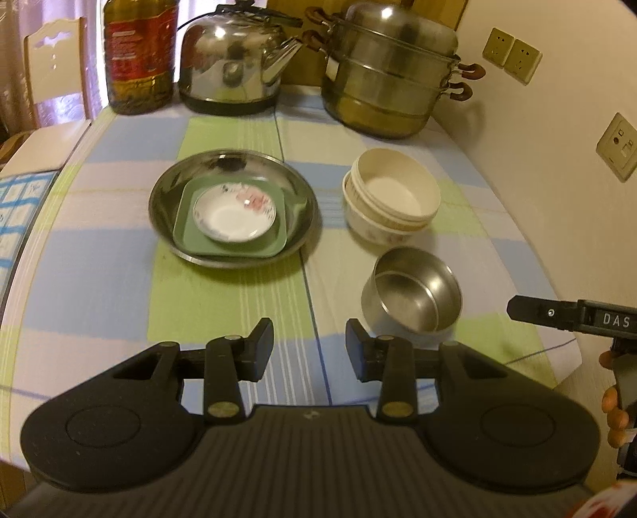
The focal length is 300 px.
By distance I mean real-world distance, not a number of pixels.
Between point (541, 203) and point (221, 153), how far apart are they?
23.58 inches

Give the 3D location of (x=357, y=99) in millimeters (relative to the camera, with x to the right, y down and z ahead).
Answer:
(90, -303, 528)

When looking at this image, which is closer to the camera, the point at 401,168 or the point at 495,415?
the point at 495,415

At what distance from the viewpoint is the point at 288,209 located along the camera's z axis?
396mm

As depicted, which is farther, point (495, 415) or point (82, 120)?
point (82, 120)

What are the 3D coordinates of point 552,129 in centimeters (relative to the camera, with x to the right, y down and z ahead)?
(47.5, -24.2, 40.3)

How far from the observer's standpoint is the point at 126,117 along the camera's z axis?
0.478 m

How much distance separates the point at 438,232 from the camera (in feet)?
1.455

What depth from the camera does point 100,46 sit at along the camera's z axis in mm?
912

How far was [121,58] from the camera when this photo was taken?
37.9 cm

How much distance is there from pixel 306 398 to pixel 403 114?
0.531 m

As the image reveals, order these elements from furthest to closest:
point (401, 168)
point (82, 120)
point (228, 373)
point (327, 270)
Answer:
point (82, 120), point (401, 168), point (327, 270), point (228, 373)

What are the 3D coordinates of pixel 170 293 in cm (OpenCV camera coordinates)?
(-15.4, 4.5, 29.5)

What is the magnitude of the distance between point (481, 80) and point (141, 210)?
780mm

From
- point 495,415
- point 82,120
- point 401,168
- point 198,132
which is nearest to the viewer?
point 495,415

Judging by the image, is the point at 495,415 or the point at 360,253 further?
the point at 360,253

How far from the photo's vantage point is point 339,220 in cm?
41.4

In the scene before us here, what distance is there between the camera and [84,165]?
1.239 ft

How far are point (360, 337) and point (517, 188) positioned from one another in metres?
0.614

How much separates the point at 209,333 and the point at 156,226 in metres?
0.134

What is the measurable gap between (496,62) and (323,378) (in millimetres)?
753

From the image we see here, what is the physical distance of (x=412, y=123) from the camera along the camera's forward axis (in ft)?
1.827

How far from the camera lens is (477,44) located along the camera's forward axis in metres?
0.537
